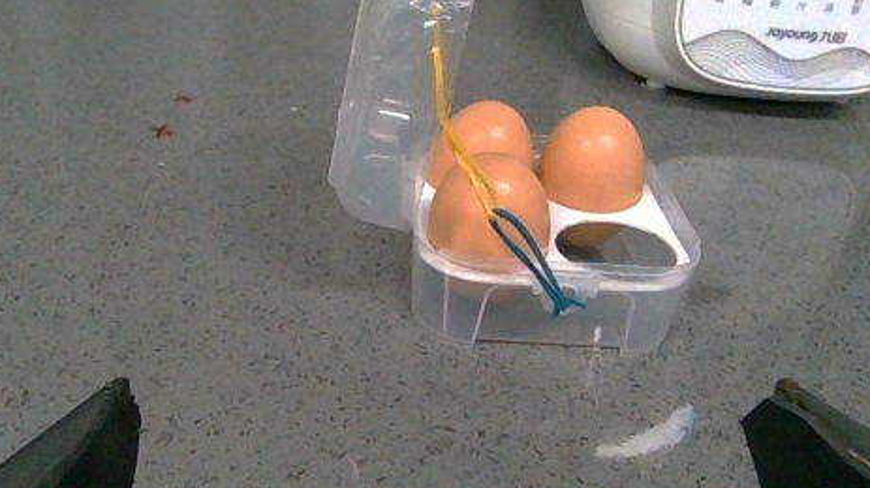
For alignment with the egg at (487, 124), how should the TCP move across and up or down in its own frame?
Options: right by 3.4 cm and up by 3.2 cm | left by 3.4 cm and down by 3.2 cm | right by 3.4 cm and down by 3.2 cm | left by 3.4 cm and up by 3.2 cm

right by 3.4 cm and down by 3.2 cm

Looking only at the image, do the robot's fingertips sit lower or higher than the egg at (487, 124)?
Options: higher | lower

lower

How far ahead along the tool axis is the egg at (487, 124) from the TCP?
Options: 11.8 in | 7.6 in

7.6 in

